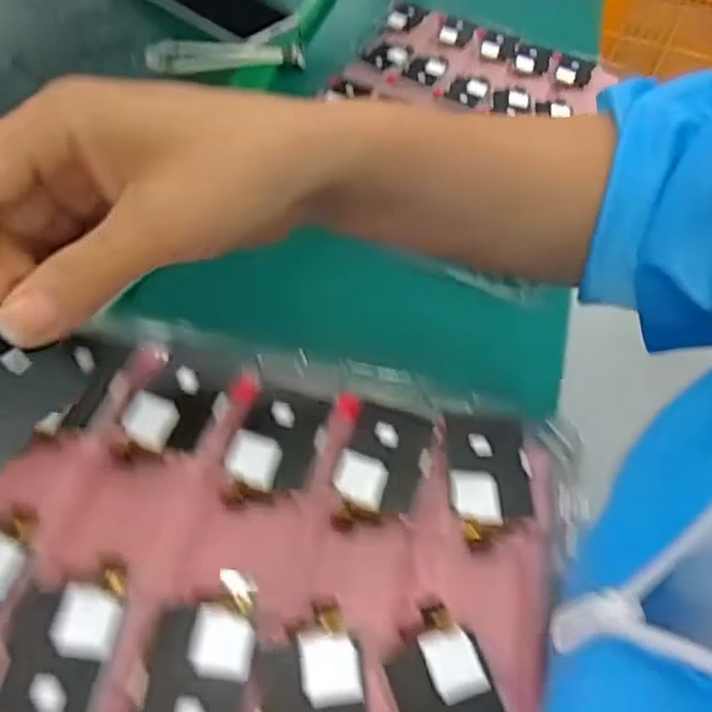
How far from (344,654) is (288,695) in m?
0.022

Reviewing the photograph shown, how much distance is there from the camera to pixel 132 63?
0.573 meters

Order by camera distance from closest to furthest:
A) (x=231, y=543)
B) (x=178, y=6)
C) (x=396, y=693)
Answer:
(x=396, y=693)
(x=231, y=543)
(x=178, y=6)

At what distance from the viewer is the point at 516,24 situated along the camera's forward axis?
4.032 feet

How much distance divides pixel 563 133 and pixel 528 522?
167 mm

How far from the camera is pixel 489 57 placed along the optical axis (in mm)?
667

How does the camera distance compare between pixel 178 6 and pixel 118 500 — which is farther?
pixel 178 6

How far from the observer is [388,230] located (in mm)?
275

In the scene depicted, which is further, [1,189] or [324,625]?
[324,625]

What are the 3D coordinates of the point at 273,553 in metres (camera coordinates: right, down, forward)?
(-0.030, 0.072, 0.273)

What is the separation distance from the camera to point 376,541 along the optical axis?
0.282 metres

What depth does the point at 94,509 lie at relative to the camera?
0.275 m

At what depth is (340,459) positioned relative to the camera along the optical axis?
295mm

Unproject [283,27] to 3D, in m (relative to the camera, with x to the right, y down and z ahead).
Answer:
(-0.064, -0.294, 0.622)

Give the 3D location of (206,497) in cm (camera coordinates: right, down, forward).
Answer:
(-5.7, 5.4, 28.3)

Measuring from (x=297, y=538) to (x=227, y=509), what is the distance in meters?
0.029

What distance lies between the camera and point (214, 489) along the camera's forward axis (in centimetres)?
28.5

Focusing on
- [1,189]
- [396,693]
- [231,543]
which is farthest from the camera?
[231,543]

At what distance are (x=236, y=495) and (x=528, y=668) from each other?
12.2 centimetres

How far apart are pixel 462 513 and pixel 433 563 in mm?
23

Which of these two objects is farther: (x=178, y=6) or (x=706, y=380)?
(x=178, y=6)

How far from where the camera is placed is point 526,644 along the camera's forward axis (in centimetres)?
26.7

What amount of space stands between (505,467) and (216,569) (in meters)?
0.122
